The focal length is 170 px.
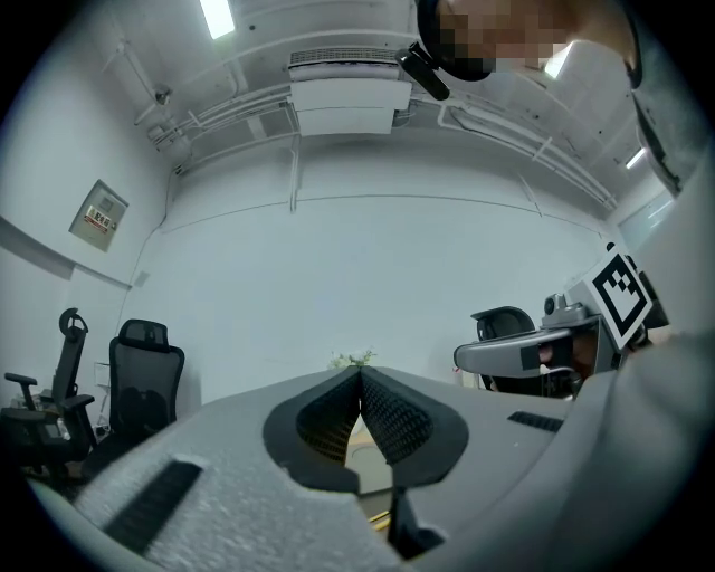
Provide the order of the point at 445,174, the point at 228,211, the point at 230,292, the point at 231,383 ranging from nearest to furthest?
the point at 231,383 → the point at 230,292 → the point at 228,211 → the point at 445,174

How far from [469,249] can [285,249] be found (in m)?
1.346

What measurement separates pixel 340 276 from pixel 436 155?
1701 mm

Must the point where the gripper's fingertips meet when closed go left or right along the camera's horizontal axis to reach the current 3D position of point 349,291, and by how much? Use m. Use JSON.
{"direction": "left", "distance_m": 0.052}

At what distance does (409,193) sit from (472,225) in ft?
1.906

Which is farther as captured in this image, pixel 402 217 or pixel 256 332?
pixel 402 217

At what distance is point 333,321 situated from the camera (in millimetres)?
971

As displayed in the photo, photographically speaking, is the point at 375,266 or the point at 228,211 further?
the point at 228,211

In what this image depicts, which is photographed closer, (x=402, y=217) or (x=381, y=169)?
(x=402, y=217)

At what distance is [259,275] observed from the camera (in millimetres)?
1059

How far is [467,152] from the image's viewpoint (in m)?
1.544

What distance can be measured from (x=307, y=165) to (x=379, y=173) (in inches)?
27.17

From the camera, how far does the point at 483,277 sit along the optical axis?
3.431 feet

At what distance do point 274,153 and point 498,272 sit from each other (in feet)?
7.982

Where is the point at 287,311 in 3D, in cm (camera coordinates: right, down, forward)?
(-42.2, 17.7, 98.8)

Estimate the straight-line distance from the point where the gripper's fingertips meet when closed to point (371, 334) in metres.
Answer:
0.876

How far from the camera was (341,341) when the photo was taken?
0.935 meters

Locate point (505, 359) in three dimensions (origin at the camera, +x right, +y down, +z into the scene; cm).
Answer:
(12.8, 6.6, 10.9)

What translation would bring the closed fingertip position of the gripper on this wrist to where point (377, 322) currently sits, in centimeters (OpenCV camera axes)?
(11.3, 18.0, 85.8)

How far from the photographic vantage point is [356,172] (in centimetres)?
135.9

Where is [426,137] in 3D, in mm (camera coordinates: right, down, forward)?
(850, -1763, 1595)

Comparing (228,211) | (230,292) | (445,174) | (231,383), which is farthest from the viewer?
(445,174)

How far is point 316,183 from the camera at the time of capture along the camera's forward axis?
1.320 meters

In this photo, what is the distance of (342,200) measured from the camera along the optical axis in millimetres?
1251

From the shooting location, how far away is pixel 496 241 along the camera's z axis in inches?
45.06

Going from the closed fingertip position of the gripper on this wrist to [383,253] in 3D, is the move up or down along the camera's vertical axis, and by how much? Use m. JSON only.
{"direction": "up", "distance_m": 0.250}

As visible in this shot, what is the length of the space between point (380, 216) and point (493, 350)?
121.8 cm
